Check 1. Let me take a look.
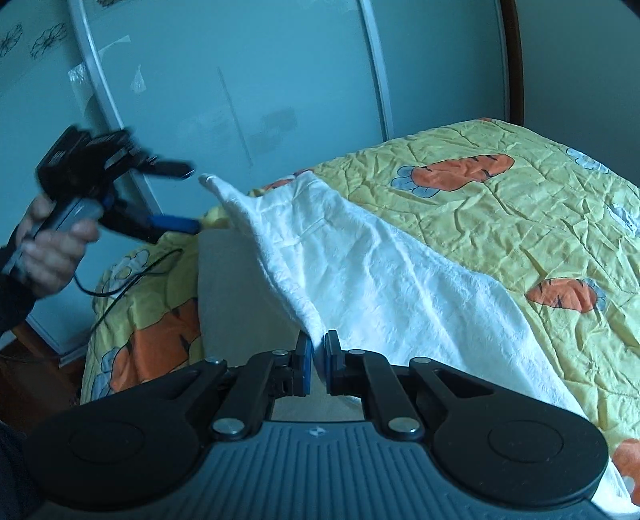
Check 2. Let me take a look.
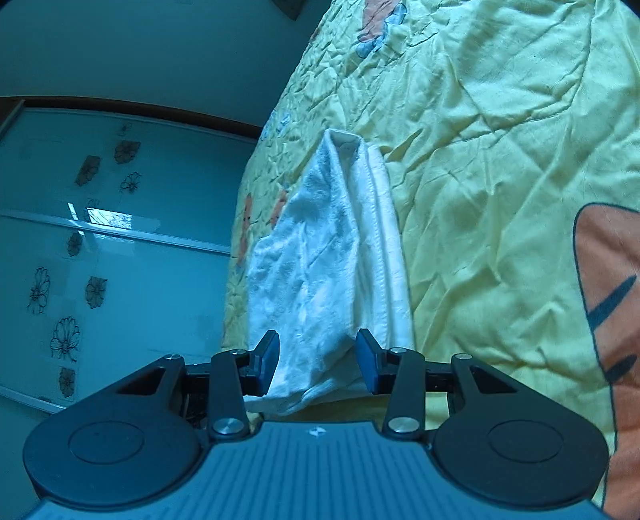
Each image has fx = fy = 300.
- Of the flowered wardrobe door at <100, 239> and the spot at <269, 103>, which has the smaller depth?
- the flowered wardrobe door at <100, 239>
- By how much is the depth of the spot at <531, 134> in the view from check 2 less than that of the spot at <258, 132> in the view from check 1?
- 60.5 cm
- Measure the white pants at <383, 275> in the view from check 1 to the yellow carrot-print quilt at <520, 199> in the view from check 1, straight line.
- 23.9 cm
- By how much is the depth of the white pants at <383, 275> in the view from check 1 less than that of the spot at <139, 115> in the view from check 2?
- 105.5 cm
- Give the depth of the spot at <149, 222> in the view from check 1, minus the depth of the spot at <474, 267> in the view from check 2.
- 13.8 cm
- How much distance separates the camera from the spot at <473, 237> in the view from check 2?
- 13.8 cm
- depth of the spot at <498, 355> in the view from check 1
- 17.9 cm
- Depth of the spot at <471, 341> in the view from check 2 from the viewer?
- 12.8 cm
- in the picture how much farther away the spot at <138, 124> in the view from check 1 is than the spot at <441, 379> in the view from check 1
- 48.3 cm
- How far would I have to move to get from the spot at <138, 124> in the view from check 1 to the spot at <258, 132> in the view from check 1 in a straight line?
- 31.5 cm
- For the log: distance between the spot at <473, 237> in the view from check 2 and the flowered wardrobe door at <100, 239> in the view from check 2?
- 128.6 cm
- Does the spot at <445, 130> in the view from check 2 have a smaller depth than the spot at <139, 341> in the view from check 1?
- yes
